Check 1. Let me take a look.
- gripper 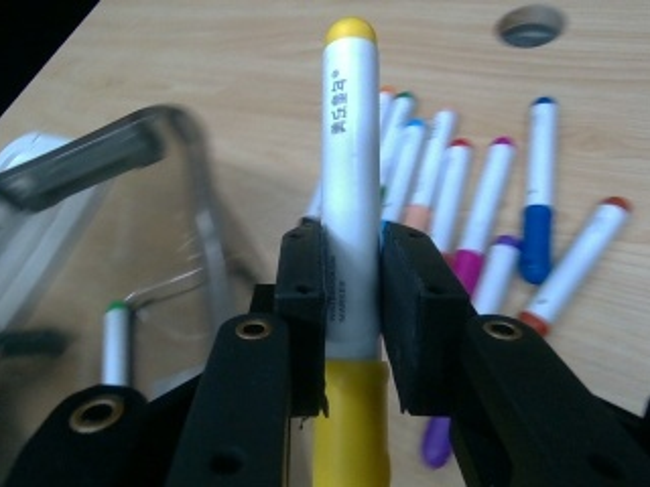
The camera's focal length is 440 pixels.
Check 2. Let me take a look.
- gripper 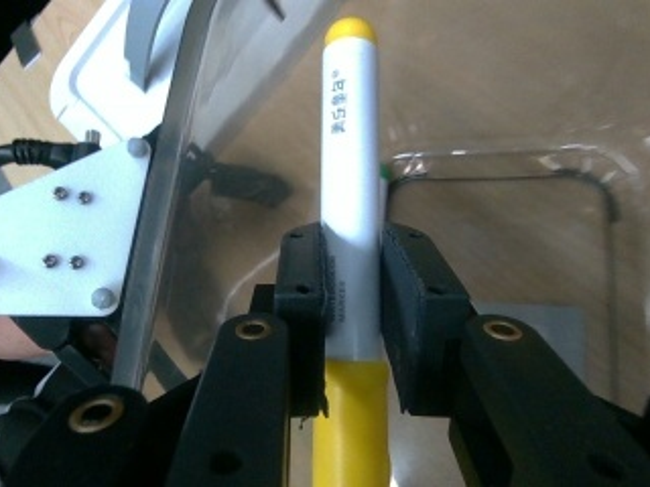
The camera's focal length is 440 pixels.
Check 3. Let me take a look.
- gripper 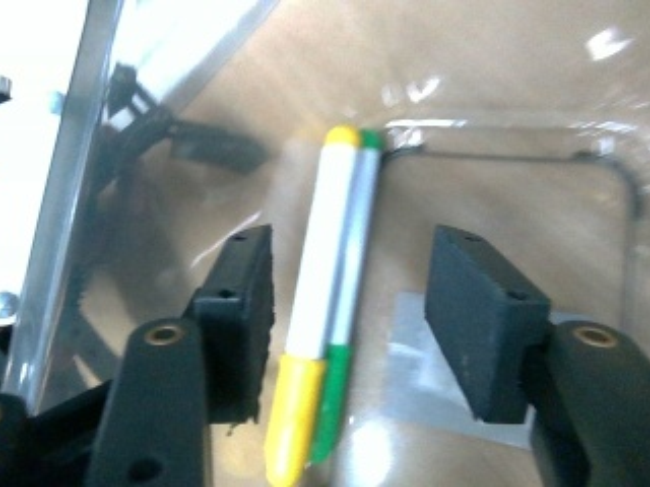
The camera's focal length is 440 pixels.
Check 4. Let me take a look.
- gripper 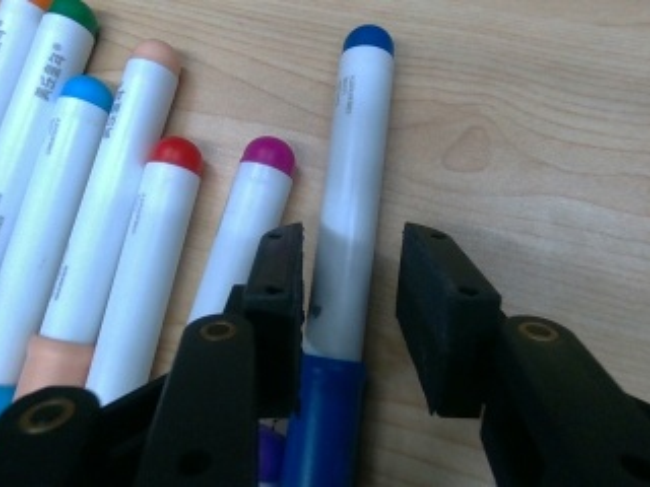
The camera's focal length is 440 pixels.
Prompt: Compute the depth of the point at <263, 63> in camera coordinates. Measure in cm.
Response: 13.5 cm

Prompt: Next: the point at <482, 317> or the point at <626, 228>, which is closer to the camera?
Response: the point at <482, 317>

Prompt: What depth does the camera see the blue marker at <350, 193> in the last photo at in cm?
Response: 11.0 cm

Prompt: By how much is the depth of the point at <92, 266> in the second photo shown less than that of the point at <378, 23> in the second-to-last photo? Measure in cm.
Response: 7.2 cm

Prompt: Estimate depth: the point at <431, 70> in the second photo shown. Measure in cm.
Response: 23.8 cm

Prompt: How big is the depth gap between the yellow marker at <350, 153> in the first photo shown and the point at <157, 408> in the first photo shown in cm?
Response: 4.7 cm

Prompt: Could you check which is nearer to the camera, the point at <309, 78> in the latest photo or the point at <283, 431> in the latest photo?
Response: the point at <283, 431> in the latest photo

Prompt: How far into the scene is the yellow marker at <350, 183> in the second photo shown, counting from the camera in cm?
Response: 10.8 cm

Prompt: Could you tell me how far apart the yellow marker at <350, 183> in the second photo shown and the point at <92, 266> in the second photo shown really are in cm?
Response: 8.7 cm

